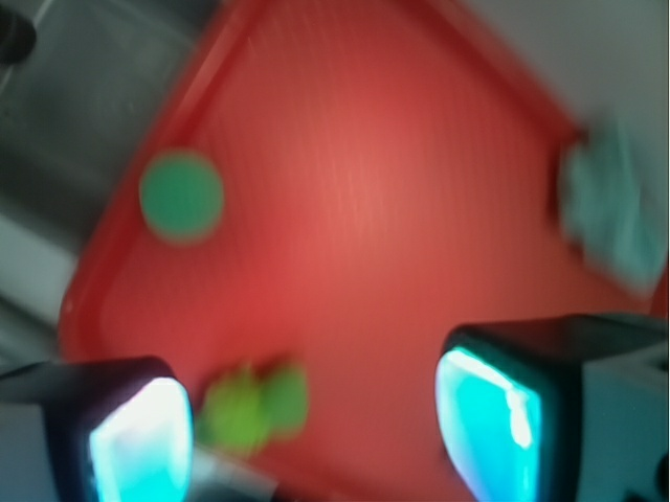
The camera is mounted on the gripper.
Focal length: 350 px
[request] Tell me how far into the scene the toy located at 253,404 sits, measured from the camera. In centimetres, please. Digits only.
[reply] 20.0
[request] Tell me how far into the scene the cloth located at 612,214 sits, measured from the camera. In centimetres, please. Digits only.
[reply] 22.6
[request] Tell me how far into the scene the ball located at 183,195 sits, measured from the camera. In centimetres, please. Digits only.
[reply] 17.6
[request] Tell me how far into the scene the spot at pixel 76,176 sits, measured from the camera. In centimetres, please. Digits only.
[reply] 19.4
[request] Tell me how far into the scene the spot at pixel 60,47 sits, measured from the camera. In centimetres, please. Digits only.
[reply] 17.9
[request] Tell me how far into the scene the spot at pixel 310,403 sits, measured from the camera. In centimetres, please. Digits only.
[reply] 23.5
